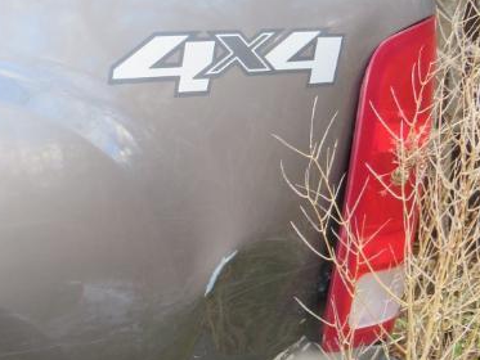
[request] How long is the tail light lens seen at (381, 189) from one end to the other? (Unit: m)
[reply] 0.502 m
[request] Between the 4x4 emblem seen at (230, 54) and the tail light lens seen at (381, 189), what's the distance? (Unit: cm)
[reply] 36.6 cm
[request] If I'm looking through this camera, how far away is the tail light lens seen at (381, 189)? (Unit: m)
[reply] 1.730 m
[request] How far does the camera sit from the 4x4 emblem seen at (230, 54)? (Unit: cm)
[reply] 152.9 cm
